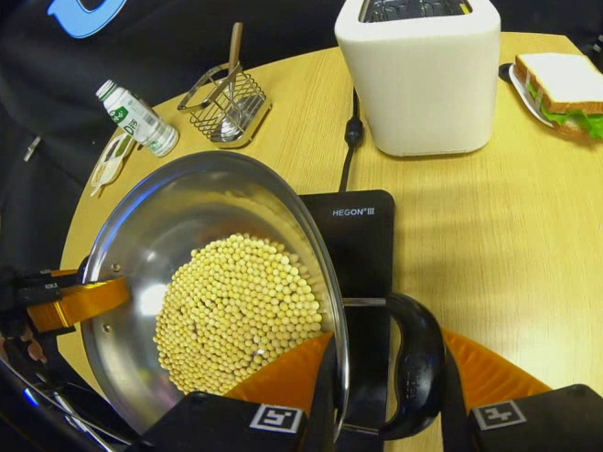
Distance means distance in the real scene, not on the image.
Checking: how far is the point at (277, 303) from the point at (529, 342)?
Approximately 19.5 centimetres.

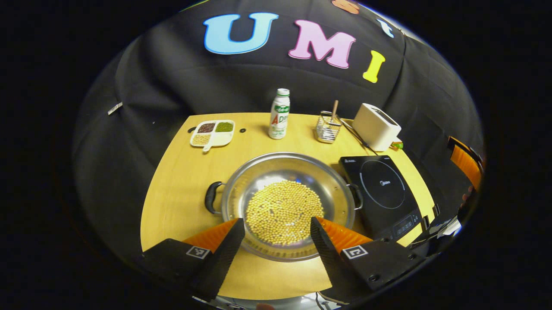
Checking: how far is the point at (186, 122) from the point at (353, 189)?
Approximately 73.7 centimetres.

